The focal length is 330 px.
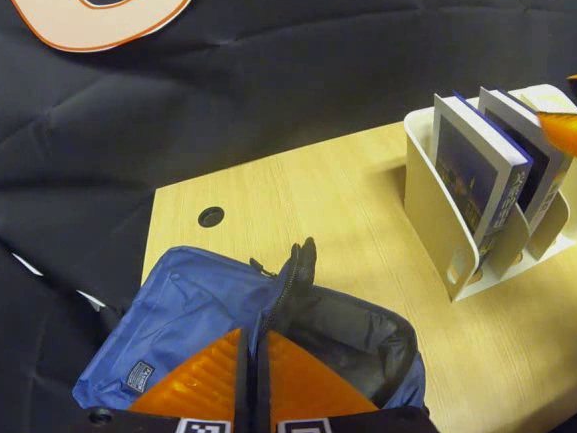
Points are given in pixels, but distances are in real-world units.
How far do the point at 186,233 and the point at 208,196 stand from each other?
4.30 inches

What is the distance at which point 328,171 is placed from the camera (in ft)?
2.141

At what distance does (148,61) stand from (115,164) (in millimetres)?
275

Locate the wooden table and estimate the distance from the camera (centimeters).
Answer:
(343,203), 59.3 centimeters

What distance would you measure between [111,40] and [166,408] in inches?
20.36

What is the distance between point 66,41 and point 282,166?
0.513 metres

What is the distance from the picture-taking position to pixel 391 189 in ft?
1.933

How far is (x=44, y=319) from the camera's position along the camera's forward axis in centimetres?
53.9

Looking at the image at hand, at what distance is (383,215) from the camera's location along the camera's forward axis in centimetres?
55.7

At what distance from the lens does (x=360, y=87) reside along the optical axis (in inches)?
22.20

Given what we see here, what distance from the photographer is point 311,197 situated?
0.617m

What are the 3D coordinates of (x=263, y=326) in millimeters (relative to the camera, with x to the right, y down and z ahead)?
(-10, 58, 140)

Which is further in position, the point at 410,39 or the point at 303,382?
the point at 410,39

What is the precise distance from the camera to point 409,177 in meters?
0.486

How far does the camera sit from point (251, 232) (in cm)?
59.4

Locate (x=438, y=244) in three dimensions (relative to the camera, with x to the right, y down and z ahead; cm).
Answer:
(22.4, 4.9, 43.9)

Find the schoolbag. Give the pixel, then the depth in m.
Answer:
(189, 314), 0.371 m

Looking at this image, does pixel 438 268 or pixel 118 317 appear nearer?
pixel 438 268

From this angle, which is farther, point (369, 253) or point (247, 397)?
point (369, 253)

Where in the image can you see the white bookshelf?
(439, 218)
